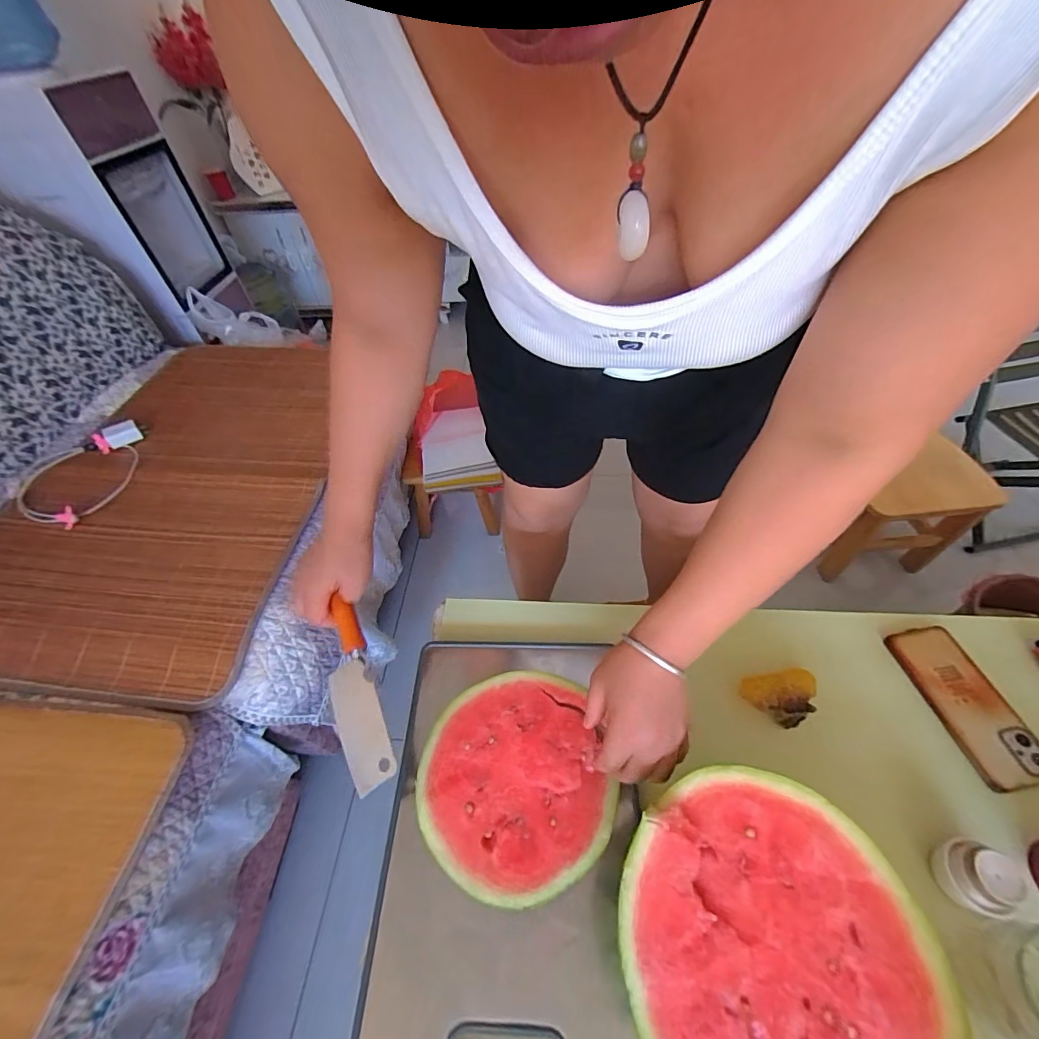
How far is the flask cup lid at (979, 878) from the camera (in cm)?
38.0
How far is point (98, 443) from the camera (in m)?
0.836
